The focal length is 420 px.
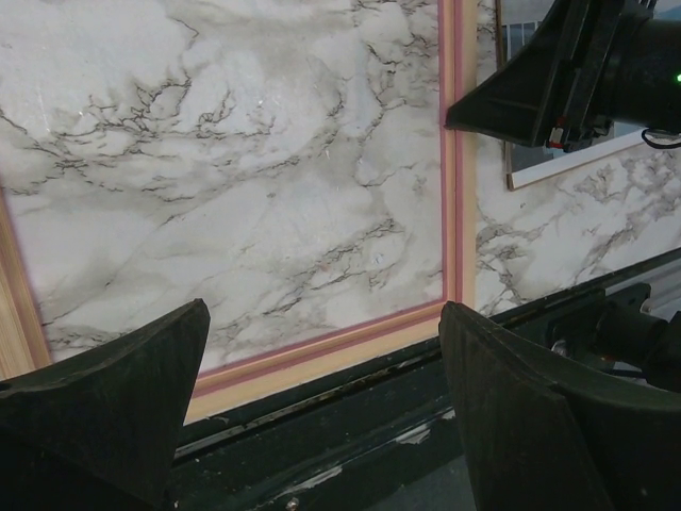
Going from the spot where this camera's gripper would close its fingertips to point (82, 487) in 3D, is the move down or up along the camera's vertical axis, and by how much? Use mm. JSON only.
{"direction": "down", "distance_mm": 23}

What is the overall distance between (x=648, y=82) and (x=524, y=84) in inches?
2.70

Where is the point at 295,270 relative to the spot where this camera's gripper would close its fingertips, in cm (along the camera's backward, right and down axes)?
(-15.7, -2.9, -1.1)

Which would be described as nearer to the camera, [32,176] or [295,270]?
[32,176]

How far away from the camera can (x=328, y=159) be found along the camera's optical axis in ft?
0.982

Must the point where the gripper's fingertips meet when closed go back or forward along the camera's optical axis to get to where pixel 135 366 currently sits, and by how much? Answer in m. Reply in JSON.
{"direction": "back", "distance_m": 0.053}

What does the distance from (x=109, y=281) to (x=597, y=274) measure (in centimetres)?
51.0

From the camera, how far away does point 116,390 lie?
8.7 cm

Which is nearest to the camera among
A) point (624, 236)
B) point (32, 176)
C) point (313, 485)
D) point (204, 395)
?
point (32, 176)

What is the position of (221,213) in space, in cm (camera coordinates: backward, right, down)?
(-27.2, -7.9, -3.1)

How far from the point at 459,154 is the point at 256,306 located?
20.9cm

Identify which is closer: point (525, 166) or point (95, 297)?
point (95, 297)

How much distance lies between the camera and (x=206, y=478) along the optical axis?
0.309 metres

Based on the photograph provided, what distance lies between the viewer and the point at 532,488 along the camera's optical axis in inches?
3.13

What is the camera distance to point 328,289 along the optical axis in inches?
12.69

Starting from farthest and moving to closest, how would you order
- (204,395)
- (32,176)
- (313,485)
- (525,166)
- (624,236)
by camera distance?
1. (624,236)
2. (525,166)
3. (313,485)
4. (204,395)
5. (32,176)

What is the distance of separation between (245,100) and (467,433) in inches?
9.11

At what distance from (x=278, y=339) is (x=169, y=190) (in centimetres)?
13.0

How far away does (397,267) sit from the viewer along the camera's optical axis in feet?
1.149

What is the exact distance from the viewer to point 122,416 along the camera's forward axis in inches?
3.54

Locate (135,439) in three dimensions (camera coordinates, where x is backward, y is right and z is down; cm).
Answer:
(-9.5, -4.8, 4.1)

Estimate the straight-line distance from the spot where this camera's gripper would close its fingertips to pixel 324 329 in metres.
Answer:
0.183

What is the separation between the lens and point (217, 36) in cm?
24.8

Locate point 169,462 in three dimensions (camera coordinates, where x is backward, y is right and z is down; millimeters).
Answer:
(-115, -48, 56)

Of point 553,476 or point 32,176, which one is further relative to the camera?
point 32,176

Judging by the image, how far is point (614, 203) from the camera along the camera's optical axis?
48.4cm

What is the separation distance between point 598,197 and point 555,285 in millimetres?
111
